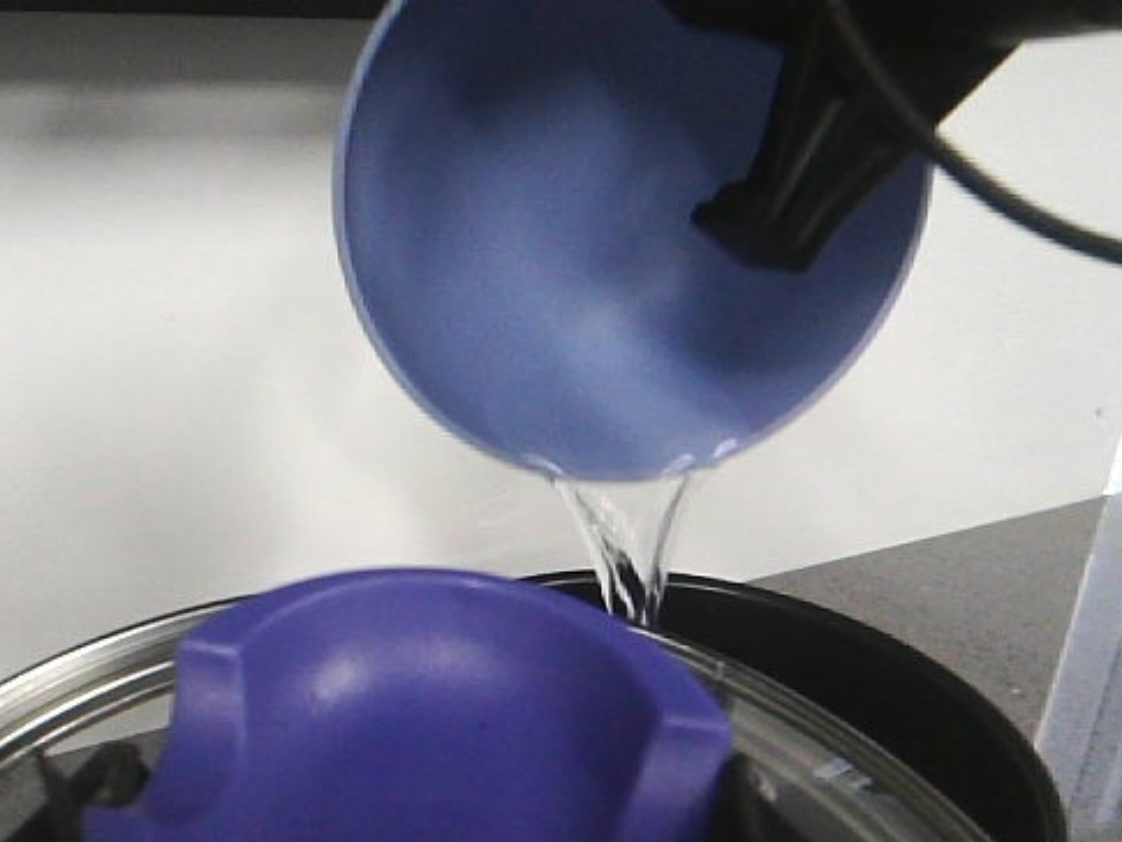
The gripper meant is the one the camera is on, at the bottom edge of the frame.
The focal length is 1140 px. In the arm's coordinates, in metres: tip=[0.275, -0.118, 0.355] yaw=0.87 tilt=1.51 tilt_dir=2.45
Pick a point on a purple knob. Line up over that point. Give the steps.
Purple knob: at (415, 836)
Where the gripper would land: (411, 833)
Gap right in the picture: about 0.000 m
Gap up in the picture: about -0.004 m
Picture right, in the arm's axes = (cos(yaw), sin(yaw)) = (cos(0.87), sin(0.87)) = (0.645, 0.764)
Picture up, in the arm's axes = (-sin(yaw), cos(yaw)) = (-0.764, 0.645)
Move = gap right * picture right + gap up * picture up = 0.000 * (0.645, 0.764) + (-0.004) * (-0.764, 0.645) = (0.003, -0.003) m
New position = tip + move = (0.275, -0.118) + (0.003, -0.003) = (0.278, -0.121) m
Distance to move = sqrt(0.003^2 + (-0.003)^2) = 0.004 m
Lined up before the move (within 0.02 m)? 0.004 < 0.02, so yes
